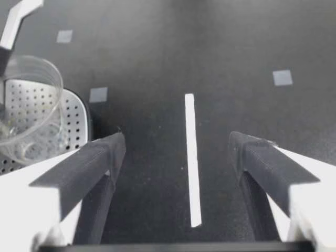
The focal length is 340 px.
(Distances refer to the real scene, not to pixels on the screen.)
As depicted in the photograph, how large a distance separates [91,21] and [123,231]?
0.886 feet

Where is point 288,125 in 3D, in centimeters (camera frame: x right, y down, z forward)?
(11.3, 0.2, 34.3)

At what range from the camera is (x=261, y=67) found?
1.233 feet

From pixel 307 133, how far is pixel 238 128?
0.228 feet

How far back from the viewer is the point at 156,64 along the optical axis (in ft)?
1.290

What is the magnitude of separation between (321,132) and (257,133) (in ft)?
0.207

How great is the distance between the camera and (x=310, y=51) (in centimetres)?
37.7

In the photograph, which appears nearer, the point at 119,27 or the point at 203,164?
the point at 203,164

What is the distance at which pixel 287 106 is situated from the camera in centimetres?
35.2

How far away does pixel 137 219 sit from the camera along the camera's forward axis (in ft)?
1.050

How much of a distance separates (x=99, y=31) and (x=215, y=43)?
0.489 feet

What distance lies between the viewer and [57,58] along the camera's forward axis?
41.3cm

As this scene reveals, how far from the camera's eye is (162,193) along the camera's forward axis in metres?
0.328

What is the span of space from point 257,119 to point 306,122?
0.049 metres

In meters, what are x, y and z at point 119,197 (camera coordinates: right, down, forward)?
(-0.058, 0.073, 0.331)

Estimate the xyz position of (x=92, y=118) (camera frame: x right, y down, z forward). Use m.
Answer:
(-0.096, -0.006, 0.373)

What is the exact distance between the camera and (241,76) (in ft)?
1.227

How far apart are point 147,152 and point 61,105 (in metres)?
0.102

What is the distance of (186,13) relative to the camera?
0.421 metres
